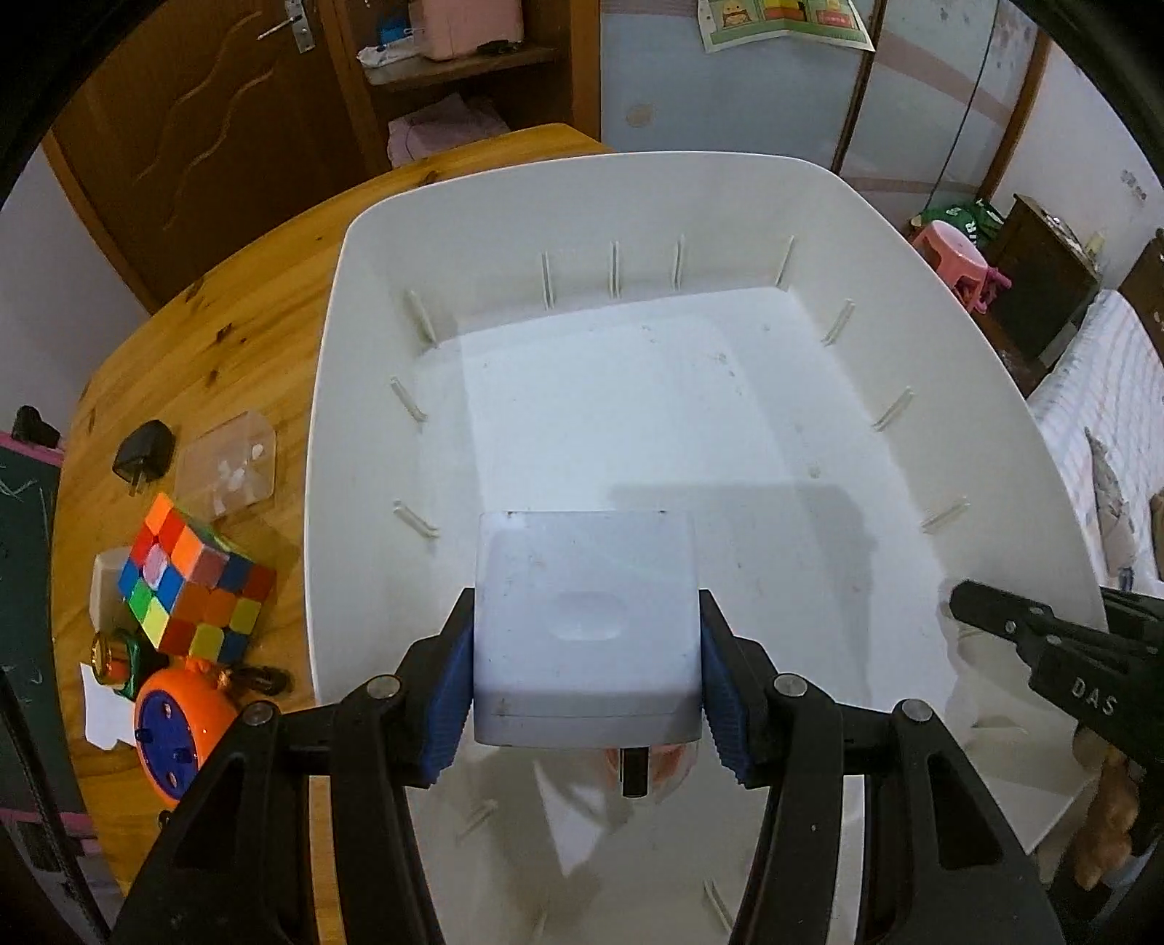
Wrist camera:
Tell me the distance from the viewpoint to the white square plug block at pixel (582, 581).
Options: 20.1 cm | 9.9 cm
9.9 cm
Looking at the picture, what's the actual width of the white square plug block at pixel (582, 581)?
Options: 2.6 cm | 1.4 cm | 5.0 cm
5.0 cm
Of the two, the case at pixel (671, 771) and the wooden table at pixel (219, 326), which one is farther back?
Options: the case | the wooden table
the wooden table
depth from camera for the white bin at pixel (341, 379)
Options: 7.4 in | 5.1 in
5.1 in
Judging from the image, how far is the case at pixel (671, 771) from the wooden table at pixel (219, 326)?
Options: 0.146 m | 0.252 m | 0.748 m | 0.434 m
0.434 m
